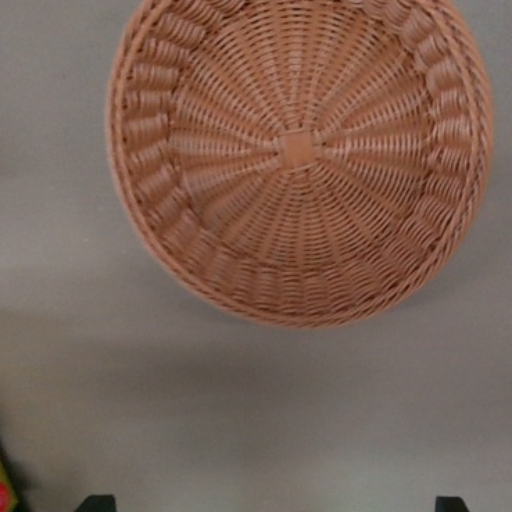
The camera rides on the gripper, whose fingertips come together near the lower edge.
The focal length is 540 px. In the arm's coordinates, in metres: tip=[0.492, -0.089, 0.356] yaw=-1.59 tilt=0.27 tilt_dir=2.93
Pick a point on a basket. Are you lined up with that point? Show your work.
Basket: at (299, 144)
Spot straight below the gripper: (324, 227)
Offset right in the picture ≈ -0.021 m
Offset up in the picture ≈ 0.071 m
Picture right, in the arm's axes = (cos(yaw), sin(yaw)) = (cos(-1.59), sin(-1.59)) = (-0.019, -1.000)
Picture up, in the arm's axes = (-sin(yaw), cos(yaw)) = (1.000, -0.019)
Move = offset right * picture right + offset up * picture up = -0.021 * (-0.019, -1.000) + 0.071 * (1.000, -0.019) = (0.071, 0.020) m
Target = tip + move = (0.492, -0.089) + (0.071, 0.020) = (0.563, -0.069) m
Length of the move = sqrt(0.071^2 + 0.020^2) = 0.074 m
Lined up (within 0.02 m)? 0.074 >= 0.02, so no
